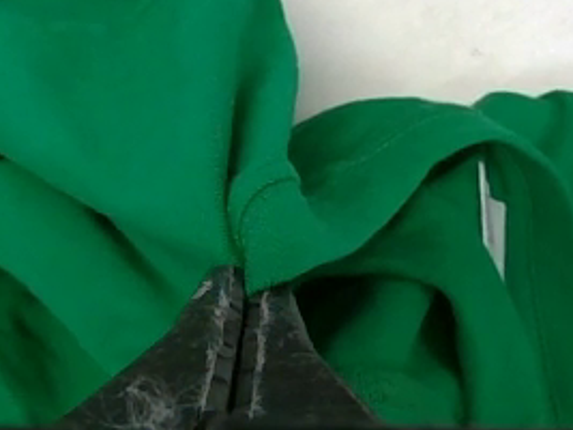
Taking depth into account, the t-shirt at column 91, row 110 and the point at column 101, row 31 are 0.04 m apart.
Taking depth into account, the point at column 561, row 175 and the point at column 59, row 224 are 0.18 m apart.
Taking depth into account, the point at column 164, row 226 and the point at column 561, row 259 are 0.14 m apart.
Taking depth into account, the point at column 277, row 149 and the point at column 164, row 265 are 0.05 m apart.
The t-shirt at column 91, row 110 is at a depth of 0.26 m.
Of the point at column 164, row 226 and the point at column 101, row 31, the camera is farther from the point at column 101, row 31.
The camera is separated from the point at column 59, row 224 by 0.26 m.
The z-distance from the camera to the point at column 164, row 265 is 0.25 m.
